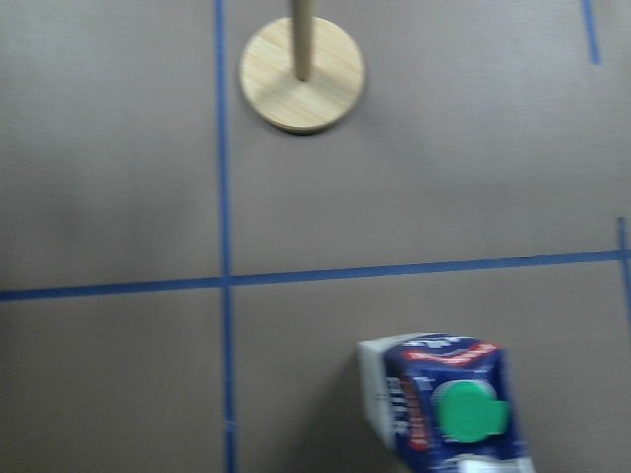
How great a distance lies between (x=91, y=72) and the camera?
472mm

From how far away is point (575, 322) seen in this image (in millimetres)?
450

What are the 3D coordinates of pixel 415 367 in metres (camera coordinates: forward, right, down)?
(0.266, 0.058, 0.074)

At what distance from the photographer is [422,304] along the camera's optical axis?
0.448 metres

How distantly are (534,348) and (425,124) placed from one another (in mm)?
247

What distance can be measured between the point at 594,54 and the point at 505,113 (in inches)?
4.84

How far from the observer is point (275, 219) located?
17.92 inches

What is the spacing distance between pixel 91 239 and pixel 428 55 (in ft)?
1.287

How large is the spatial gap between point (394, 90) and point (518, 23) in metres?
0.157

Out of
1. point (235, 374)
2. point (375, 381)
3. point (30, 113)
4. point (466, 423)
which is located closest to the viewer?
point (466, 423)

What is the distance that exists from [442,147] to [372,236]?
118mm

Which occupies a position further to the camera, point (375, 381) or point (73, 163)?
point (73, 163)

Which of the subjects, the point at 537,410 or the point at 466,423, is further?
the point at 537,410

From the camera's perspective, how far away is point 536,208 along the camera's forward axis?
46.5cm

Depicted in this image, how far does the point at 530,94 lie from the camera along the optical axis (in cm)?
48.2

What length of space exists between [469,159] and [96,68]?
1.300 feet

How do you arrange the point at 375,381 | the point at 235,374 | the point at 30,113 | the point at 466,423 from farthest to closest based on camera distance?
the point at 30,113 > the point at 235,374 > the point at 375,381 > the point at 466,423

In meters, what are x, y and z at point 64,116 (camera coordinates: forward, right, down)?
(0.465, -0.255, -0.124)

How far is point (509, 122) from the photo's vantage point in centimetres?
47.7

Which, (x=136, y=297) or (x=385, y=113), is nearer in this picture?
(x=136, y=297)

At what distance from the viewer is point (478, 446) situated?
0.838 ft

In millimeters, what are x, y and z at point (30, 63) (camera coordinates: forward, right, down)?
(472, -296, -182)

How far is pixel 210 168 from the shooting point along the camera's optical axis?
46.1 cm
